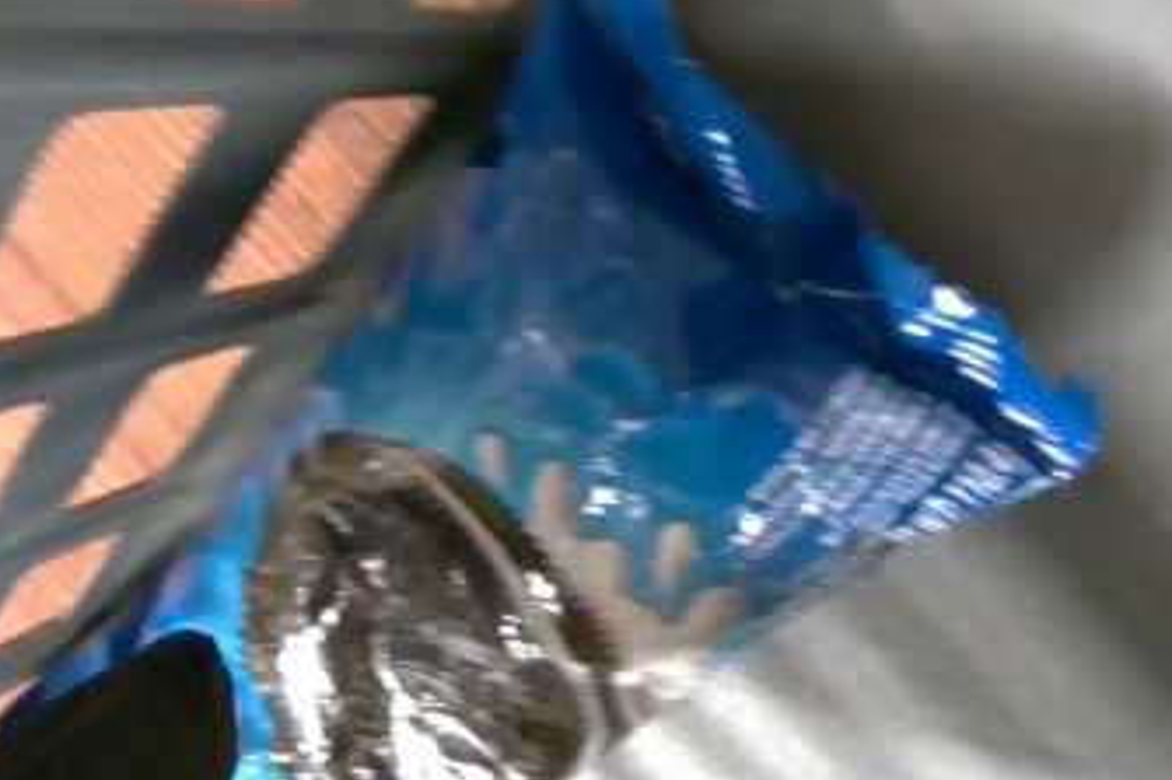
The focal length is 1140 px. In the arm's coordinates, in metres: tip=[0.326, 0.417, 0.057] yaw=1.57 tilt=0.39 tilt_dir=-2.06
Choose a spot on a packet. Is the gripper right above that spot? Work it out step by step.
Packet: pixel (662, 400)
Where the gripper would land: (774, 641)
Error right in the picture ≈ -0.010 m
Error up in the picture ≈ 0.022 m
Picture right, in the arm's axes = (cos(yaw), sin(yaw)) = (cos(1.57), sin(1.57)) = (0.001, 1.000)
Picture up, in the arm's axes = (-sin(yaw), cos(yaw)) = (-1.000, 0.001)
Move = error right × picture right + error up × picture up = -0.010 × (0.001, 1.000) + 0.022 × (-1.000, 0.001) = (-0.022, -0.010) m
New position = tip + move = (0.326, 0.417) + (-0.022, -0.010) = (0.304, 0.407) m
Length of the move = √((-0.022)² + (-0.010)²) = 0.024 m
Lined up (within 0.02 m)? 0.024 ≥ 0.02, so no
